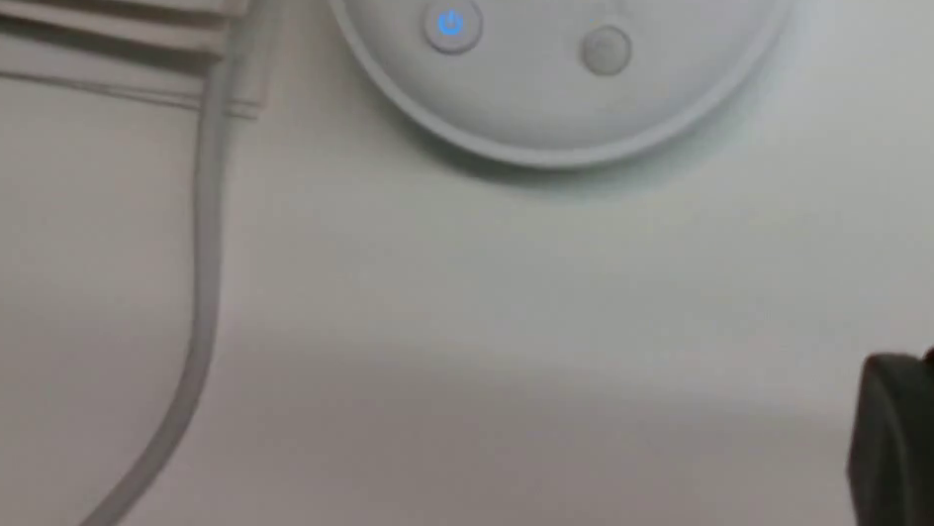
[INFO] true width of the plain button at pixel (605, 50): 1.3 cm
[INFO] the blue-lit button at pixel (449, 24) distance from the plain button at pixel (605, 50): 4.2 cm
